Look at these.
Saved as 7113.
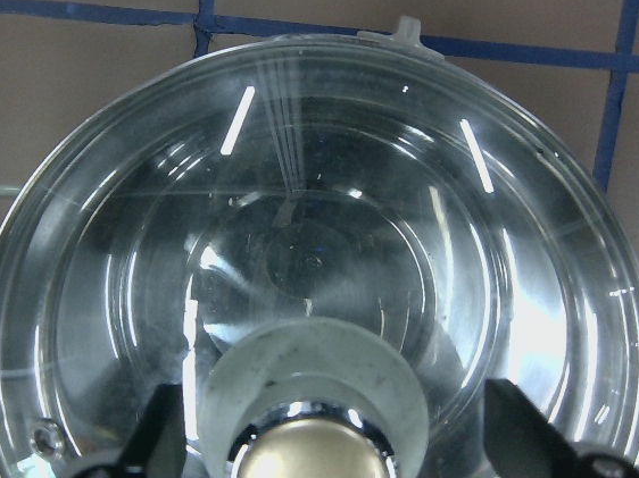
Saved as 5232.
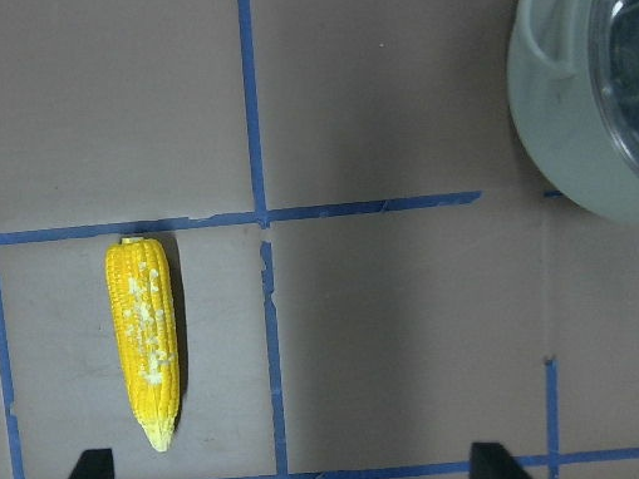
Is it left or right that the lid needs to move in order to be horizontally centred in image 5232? Left
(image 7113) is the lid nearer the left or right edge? Left
